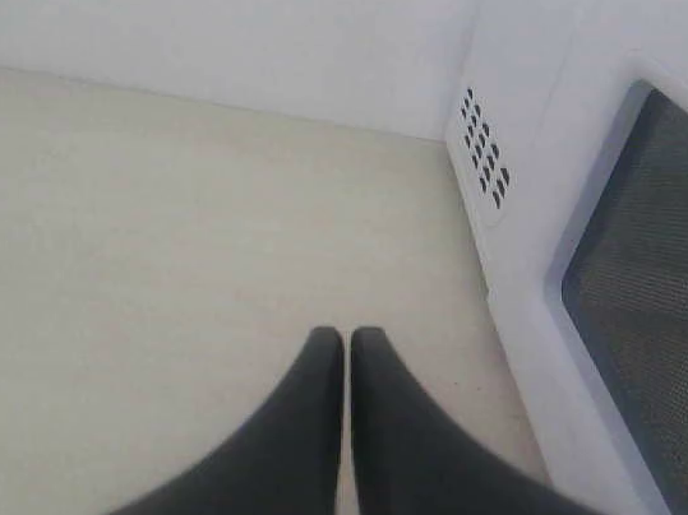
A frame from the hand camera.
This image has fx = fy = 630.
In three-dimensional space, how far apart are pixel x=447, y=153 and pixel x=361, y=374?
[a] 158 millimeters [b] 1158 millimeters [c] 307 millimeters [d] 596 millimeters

d

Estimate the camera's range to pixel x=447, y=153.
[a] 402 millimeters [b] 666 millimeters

b

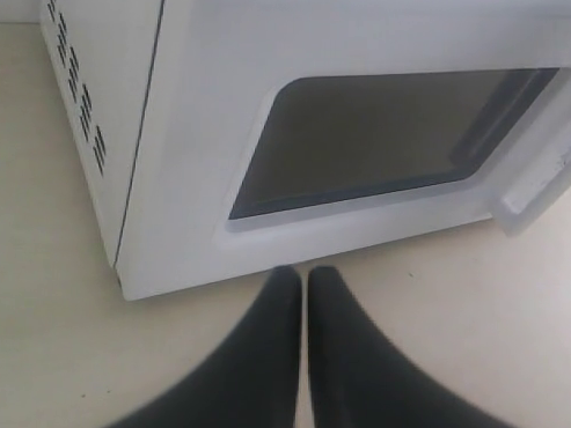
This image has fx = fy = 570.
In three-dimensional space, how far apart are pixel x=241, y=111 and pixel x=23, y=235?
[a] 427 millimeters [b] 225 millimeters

b

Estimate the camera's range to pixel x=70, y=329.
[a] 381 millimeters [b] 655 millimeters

a

